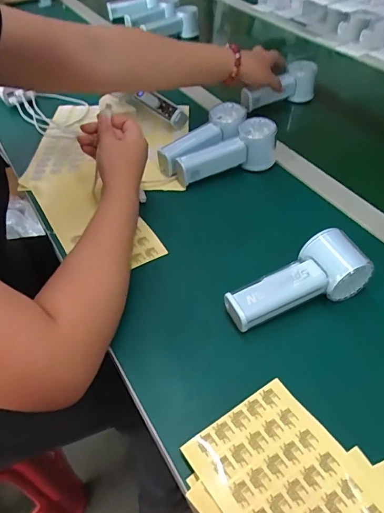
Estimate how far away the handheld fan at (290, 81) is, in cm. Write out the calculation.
Opposite edges: (240, 92), (315, 80)
Physical size ≈ 13.9 cm
Size in pixels = √((315 − 240)² + (92 − 80)²) = 76 px
Focal length ≈ 410 px
Depth = focal length × physical size ÷ size in pixels = 410 × 13.9 ÷ 76 = 75.0 cm
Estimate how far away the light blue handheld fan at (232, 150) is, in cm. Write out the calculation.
Opposite edges: (175, 161), (276, 140)
Physical size ≈ 15.0 cm
Size in pixels = √((276 − 175)² + (161 − 140)²) = 103 px
Depth = focal length × physical size ÷ size in pixels = 410 × 15.0 ÷ 103 = 59.7 cm
